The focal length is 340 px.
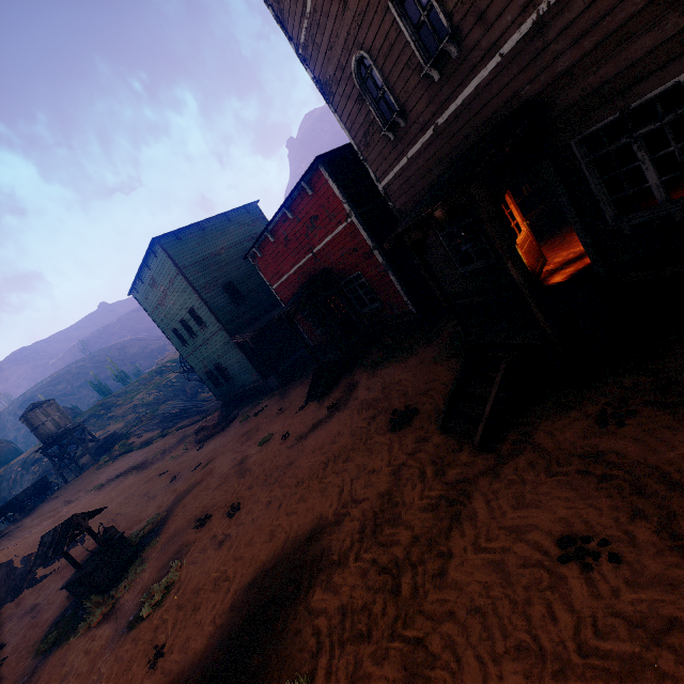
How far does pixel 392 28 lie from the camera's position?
6473mm

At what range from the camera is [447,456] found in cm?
610

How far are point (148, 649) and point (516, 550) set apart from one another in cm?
713

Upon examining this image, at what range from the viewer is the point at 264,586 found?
610 cm

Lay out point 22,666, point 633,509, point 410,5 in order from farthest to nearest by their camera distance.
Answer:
1. point 22,666
2. point 410,5
3. point 633,509

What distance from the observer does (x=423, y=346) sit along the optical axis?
429 inches

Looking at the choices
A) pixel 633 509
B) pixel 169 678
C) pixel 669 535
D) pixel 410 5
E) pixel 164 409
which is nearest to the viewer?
pixel 669 535

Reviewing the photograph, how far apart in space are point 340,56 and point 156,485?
19827 mm

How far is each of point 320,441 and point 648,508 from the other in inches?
303

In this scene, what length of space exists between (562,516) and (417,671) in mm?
2307

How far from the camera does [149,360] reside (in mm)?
70812

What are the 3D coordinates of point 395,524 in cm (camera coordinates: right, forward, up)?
(87, 548, -292)

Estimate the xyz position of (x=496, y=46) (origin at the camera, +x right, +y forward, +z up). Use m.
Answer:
(2.36, 5.23, 4.52)

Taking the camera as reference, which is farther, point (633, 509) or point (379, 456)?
point (379, 456)

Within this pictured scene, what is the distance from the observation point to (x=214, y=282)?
68.6 feet

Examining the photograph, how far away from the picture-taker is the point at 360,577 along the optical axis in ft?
16.4

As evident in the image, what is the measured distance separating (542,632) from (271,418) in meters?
13.6

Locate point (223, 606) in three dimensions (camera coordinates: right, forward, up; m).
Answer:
(-2.17, 6.29, -4.86)

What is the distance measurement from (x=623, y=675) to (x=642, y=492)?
1781 mm

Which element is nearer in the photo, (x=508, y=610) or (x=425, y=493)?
(x=508, y=610)

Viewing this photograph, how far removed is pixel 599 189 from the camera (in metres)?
5.29

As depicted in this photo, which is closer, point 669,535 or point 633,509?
point 669,535

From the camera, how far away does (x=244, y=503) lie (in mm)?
9602
